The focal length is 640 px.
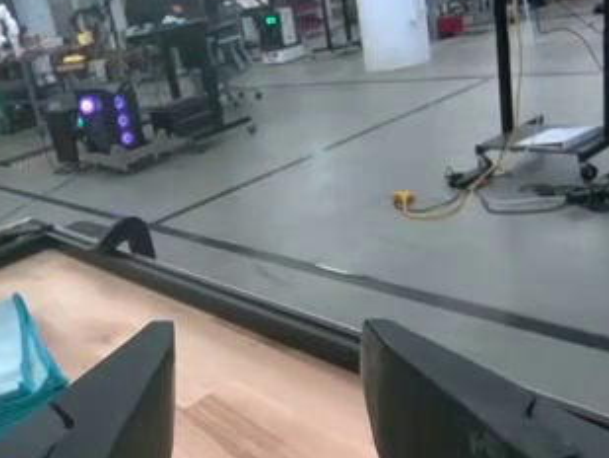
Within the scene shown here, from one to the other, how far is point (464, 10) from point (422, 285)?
16.328 feet

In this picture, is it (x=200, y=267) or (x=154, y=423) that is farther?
(x=200, y=267)

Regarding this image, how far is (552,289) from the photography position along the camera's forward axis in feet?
7.477

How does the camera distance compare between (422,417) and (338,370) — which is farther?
(338,370)

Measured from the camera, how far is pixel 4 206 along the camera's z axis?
445.8 cm

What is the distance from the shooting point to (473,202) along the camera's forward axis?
10.406ft

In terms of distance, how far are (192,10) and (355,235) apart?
2.939m

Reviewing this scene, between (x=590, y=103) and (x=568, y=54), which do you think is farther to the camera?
(x=568, y=54)

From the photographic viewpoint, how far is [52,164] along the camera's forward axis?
211.74 inches

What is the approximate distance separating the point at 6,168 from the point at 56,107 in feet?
2.793

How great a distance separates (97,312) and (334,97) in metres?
5.312

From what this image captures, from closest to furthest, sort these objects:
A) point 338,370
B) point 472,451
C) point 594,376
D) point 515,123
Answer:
point 472,451 < point 338,370 < point 594,376 < point 515,123

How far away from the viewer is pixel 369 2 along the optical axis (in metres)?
5.591

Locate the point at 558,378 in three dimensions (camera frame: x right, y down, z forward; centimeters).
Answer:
(67.5, 40.3, 183.6)

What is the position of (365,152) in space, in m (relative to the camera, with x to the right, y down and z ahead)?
(0.376, -0.490, 4.246)

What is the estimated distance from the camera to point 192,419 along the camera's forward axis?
40.5 centimetres

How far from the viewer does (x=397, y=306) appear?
2.346 m

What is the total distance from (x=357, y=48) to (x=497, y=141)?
3059mm

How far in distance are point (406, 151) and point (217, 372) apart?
3.775 m

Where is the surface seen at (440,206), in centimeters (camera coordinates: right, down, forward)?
(63.3, -10.7, 318.5)

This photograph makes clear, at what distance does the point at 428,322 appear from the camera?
221.5 cm

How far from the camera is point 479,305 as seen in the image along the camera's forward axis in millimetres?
2265

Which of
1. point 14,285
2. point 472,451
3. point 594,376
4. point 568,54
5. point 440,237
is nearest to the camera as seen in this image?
point 472,451
